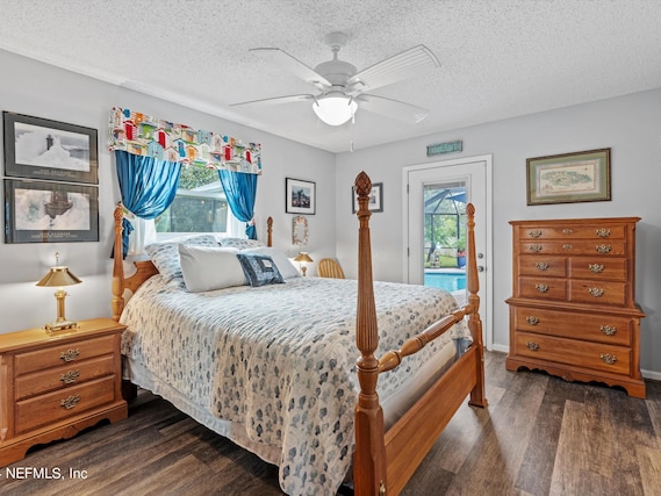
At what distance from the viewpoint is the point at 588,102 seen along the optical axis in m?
3.35

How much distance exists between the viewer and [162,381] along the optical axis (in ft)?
7.63

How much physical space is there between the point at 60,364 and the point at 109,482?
31.8 inches

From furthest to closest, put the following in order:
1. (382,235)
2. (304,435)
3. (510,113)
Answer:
1. (382,235)
2. (510,113)
3. (304,435)

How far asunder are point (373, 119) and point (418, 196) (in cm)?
118

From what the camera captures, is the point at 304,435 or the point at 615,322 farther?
the point at 615,322

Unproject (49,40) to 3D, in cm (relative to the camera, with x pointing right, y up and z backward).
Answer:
(-175, 129, -227)

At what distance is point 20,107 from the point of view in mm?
2432

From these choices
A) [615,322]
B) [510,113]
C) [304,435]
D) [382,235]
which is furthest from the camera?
[382,235]

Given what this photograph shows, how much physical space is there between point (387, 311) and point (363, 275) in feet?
2.35

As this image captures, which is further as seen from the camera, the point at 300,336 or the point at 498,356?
the point at 498,356

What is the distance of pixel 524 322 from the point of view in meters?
3.25

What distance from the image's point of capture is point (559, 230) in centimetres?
308

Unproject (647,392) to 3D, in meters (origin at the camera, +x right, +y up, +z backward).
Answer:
(2.50, -1.13, -2.86)

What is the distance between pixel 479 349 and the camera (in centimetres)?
260

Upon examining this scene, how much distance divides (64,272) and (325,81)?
2.06 meters

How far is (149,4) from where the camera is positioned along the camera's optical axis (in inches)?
76.1

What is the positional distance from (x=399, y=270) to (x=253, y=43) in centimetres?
315

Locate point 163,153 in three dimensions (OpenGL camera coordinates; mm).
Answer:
(-1443, 813, -3151)

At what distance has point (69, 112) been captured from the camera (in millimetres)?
2652

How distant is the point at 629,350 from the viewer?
2810mm

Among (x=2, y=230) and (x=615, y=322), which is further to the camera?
(x=615, y=322)

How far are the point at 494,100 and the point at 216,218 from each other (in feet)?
9.49
